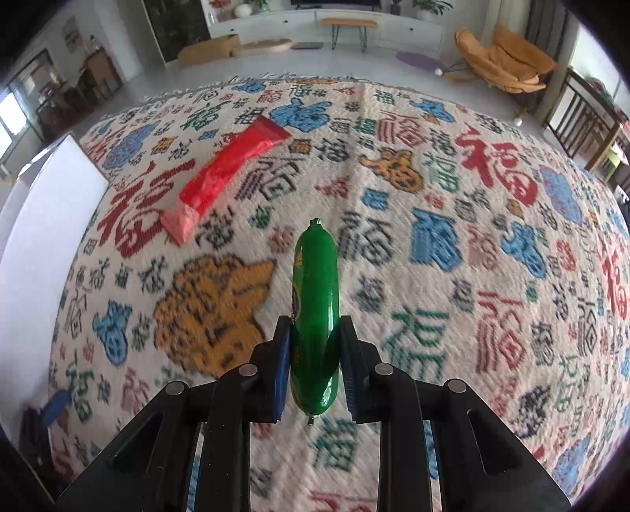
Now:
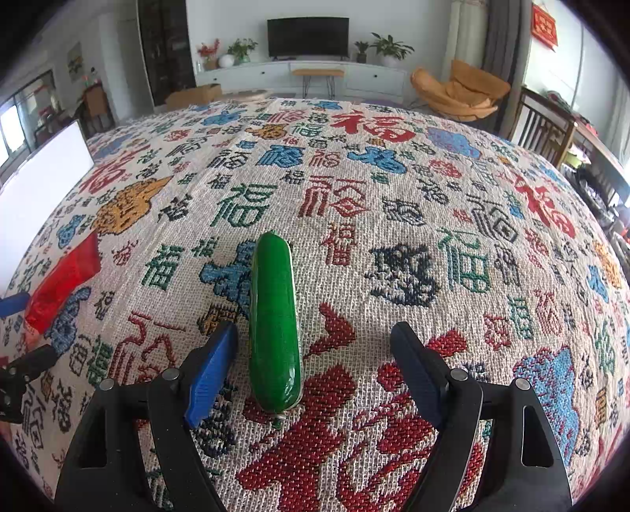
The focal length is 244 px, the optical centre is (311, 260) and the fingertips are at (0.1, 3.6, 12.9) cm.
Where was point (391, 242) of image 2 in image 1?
[533, 388]
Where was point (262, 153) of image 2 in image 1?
[408, 227]
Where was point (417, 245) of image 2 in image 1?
[546, 386]
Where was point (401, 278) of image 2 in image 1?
[530, 419]
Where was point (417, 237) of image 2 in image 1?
[548, 379]
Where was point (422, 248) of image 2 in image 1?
[547, 388]
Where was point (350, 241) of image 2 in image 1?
[510, 395]
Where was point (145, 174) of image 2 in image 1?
[212, 239]
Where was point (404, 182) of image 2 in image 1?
[545, 294]
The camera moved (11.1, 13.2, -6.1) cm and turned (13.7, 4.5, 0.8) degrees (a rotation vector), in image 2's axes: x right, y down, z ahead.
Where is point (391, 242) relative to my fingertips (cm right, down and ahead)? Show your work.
In image 1: (533, 388)
Lens distortion: too large to triangulate
Depth: about 15.8 cm
Right of the camera: about 5.4 cm
Down from the camera: about -1.3 cm
From the fingertips = (right, down, depth) - fingertips = (5.4, -1.3, 15.8) - (0.1, 3.6, 12.9) = (5.3, -4.9, 2.9) cm
Between the fingers? no
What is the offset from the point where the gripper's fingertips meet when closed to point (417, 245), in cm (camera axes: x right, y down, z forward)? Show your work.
In image 1: (546, 386)
Lens distortion: too large to triangulate
Depth: about 15.5 cm
Right of the camera: about 7.2 cm
Down from the camera: about -1.1 cm
From the fingertips = (right, down, depth) - fingertips = (7.2, -1.1, 15.5) - (0.1, 3.6, 12.9) = (7.1, -4.7, 2.6) cm
Between the fingers? no
